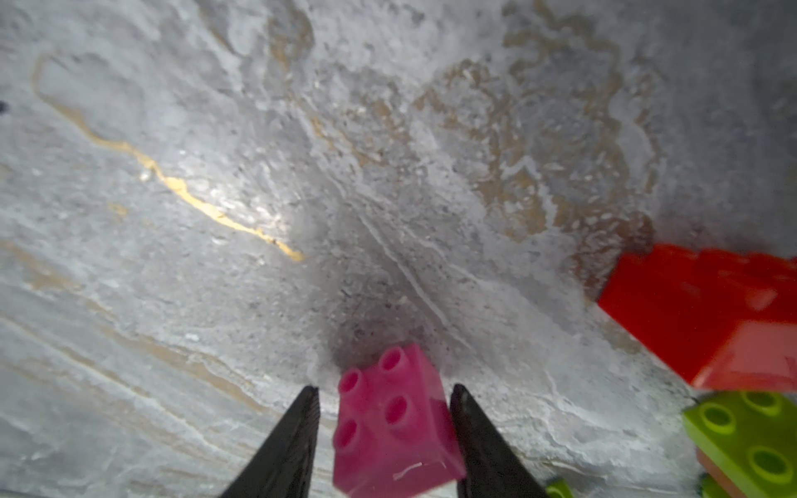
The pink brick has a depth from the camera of 0.075 m.
